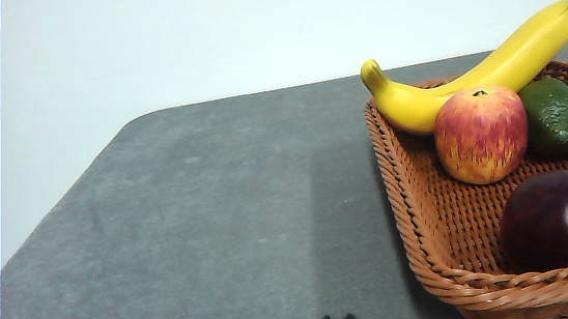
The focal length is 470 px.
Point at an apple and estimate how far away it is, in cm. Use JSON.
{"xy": [482, 134], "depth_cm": 34.0}
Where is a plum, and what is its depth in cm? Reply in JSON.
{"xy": [562, 221], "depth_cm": 24.3}
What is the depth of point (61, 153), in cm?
73.0
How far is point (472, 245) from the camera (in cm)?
31.5
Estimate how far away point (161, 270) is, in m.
0.366
